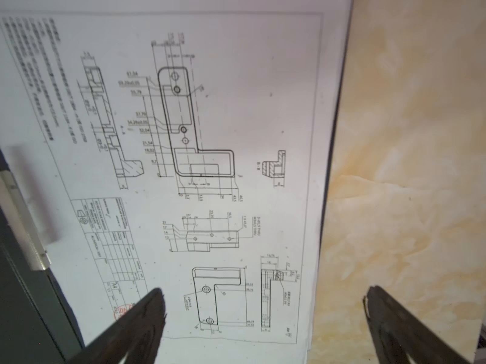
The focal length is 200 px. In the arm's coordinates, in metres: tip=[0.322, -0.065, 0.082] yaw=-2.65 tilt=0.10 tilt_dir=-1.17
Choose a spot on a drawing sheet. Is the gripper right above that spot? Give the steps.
Drawing sheet: pixel (158, 110)
Going straight down, the gripper lands at: (262, 218)
Error right in the image ≈ -0.064 m
Error up in the image ≈ 0.074 m
Image right, in the arm's axes = (cos(yaw), sin(yaw)) = (cos(-2.65), sin(-2.65)) = (-0.882, -0.472)
Image up, in the arm's axes = (-sin(yaw), cos(yaw)) = (0.472, -0.882)
Move = error right × image right + error up × image up = -0.064 × (-0.882, -0.472) + 0.074 × (0.472, -0.882) = (0.091, -0.035) m
New position = tip + move = (0.322, -0.065) + (0.091, -0.035) = (0.413, -0.100) m
Length of the move = √(0.091² + (-0.035)²) = 0.097 m
Lined up (within 0.02 m)? 0.097 ≥ 0.02, so no
